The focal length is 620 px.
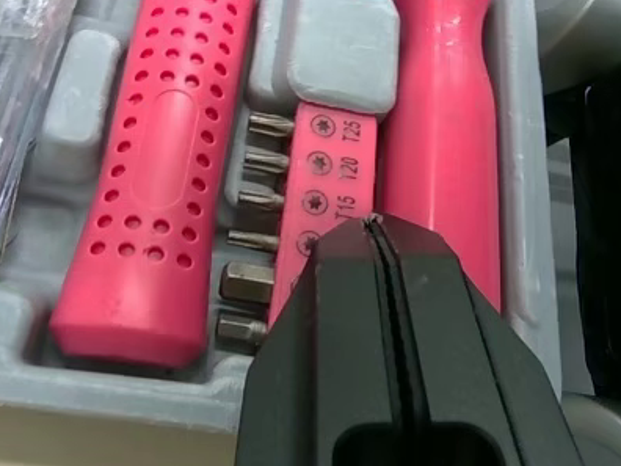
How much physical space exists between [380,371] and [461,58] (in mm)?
84

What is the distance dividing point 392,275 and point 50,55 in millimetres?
80

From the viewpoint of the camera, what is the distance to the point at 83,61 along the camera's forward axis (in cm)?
11.1

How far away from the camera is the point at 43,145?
10.6cm

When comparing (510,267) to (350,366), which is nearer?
(350,366)

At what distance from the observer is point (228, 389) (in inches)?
3.71

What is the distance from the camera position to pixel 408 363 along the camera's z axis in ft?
0.20

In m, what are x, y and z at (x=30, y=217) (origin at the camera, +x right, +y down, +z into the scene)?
(-0.049, -0.003, 0.108)

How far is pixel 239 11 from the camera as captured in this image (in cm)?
11.9

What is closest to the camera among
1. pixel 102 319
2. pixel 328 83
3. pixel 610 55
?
pixel 102 319

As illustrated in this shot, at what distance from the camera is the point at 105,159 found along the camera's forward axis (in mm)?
103

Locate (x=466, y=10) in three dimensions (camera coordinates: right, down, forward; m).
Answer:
(0.034, -0.049, 0.130)

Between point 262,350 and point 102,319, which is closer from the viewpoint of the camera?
point 262,350

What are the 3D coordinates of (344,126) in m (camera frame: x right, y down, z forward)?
(0.006, -0.020, 0.113)

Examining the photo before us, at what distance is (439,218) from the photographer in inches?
4.16

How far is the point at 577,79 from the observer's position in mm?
288

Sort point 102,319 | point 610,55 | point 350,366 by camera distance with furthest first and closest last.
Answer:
point 610,55 > point 102,319 > point 350,366

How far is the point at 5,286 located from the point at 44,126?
0.092 ft

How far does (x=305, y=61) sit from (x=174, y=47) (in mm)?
24

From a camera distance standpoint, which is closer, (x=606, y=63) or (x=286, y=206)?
(x=286, y=206)

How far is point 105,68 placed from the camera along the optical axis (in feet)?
0.36

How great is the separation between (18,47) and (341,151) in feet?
0.20

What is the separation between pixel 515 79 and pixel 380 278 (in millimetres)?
75
